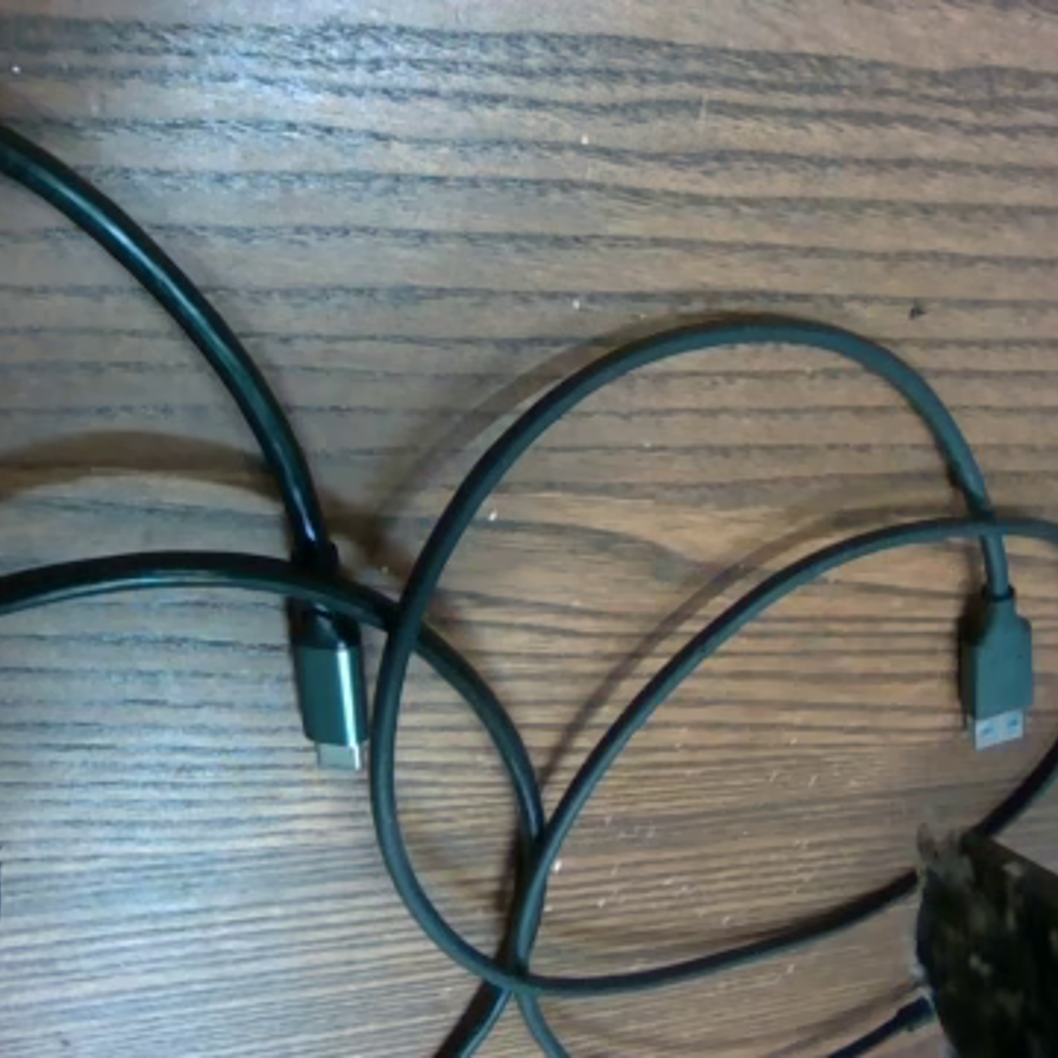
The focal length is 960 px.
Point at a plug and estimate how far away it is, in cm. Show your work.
Location: (991, 630)
Edge pixels: (959, 670), (1033, 670)
Apparent size = 1033 - 959 = 74 px
Real size ≈ 1.7 cm
Depth = focal length * real size / apparent size = 960 * 1.7 / 74 = 22.1 cm
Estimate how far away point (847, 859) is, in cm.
24.0
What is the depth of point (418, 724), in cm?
17.0
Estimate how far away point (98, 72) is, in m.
0.11
